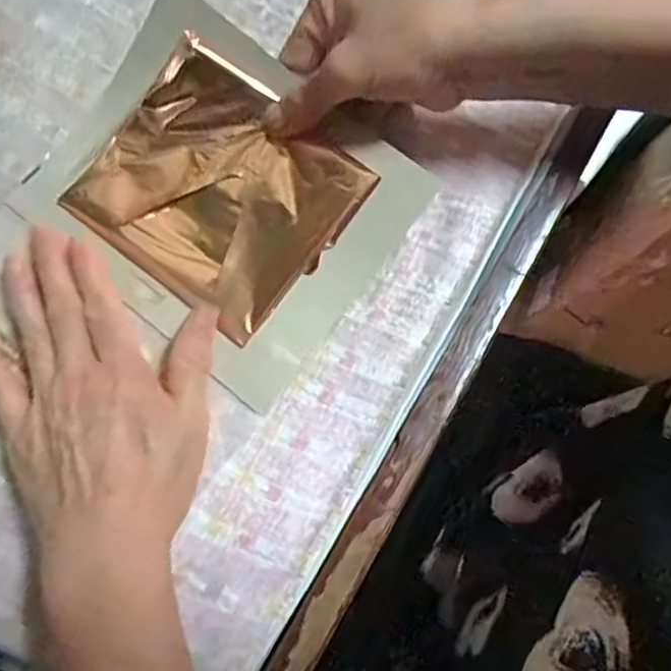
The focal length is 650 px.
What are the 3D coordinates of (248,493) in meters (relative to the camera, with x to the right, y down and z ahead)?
(-0.046, 0.084, 0.341)

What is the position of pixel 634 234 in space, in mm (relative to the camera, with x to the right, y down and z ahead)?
(352, -118, 772)

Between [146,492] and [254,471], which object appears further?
[254,471]

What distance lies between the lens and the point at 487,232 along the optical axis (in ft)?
1.260

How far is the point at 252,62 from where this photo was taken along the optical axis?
371 millimetres

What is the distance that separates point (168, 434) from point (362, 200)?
16.7 centimetres

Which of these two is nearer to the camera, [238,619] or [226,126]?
[238,619]

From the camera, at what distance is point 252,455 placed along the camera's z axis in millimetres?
348

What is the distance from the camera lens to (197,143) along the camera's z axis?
0.375 m

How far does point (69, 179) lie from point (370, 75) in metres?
0.186

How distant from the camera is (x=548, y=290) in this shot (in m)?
1.011

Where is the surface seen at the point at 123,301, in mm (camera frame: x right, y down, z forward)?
(-120, -19, 364)

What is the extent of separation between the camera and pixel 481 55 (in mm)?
320

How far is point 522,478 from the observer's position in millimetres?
383

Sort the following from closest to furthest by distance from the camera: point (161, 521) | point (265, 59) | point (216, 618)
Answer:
1. point (161, 521)
2. point (216, 618)
3. point (265, 59)

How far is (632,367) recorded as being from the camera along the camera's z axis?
36.19 inches

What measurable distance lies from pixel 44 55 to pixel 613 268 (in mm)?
677

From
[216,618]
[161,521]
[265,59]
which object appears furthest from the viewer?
[265,59]

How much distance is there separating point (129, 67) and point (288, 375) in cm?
20.2

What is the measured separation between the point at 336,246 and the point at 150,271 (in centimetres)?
10.8

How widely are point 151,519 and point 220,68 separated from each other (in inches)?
9.79

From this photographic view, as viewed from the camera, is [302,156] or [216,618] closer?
[216,618]

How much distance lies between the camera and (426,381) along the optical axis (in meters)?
0.356
